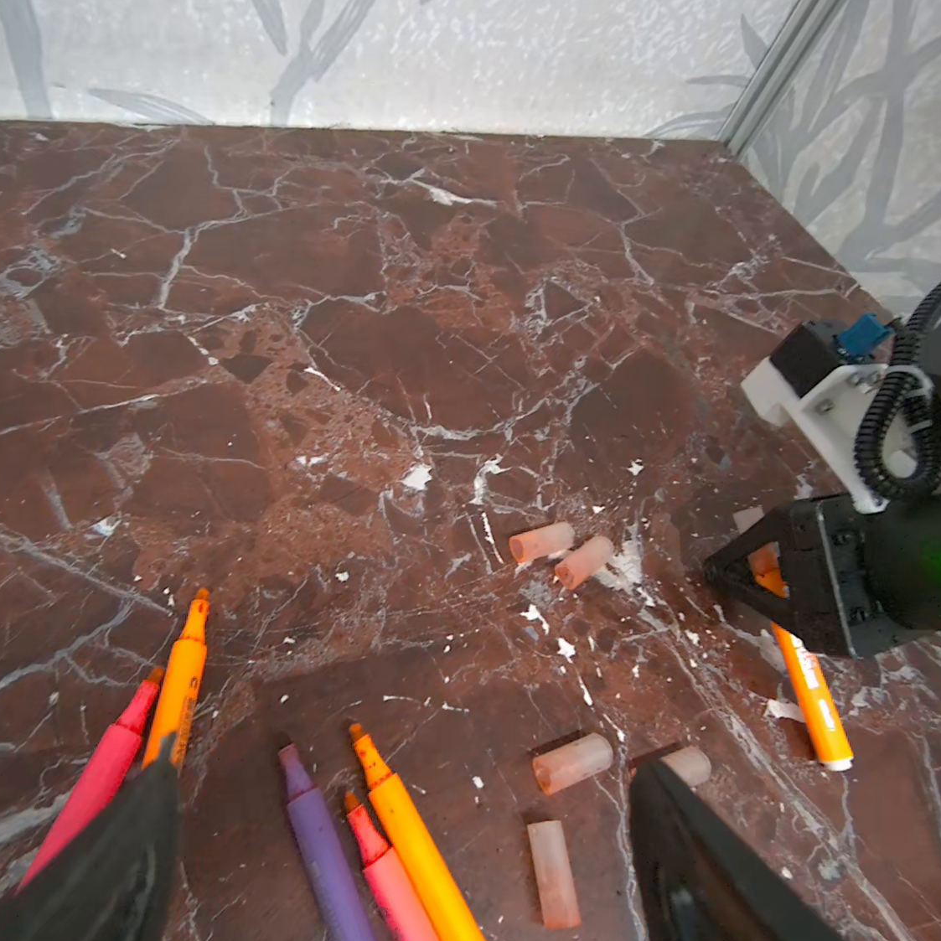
(1) Once the image is turned upside down by a half-turn rotation, is the capped orange pen near [809, 695] on the right or left of the pink-red pen near [388, 877]? Answer in JSON.
Solution: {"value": "left"}
(2) To make space for a caption beside the capped orange pen near [809, 695], away from the pink-red pen near [388, 877], should the image be padded on the right or left edge? Answer in JSON.
Solution: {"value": "right"}
